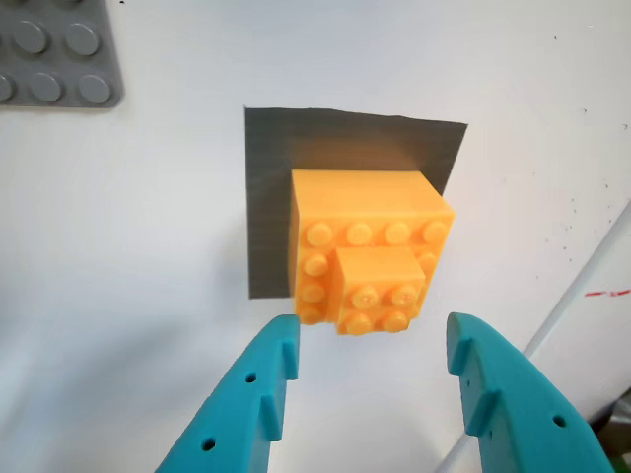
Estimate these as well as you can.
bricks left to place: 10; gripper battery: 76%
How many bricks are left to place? There are 10 bricks left to place.
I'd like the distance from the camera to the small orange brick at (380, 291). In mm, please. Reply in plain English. The z-distance from the camera to the small orange brick at (380, 291) is 63 millimeters.
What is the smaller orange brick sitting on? the larger orange brick
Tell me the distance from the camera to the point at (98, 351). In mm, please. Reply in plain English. The point at (98, 351) is at a depth of 101 millimeters.
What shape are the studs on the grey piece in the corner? round
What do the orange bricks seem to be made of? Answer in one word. plastic
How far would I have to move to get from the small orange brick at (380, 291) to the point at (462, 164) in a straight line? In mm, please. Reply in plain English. Measured in 3D, the distance from the small orange brick at (380, 291) to the point at (462, 164) is 40 millimeters.
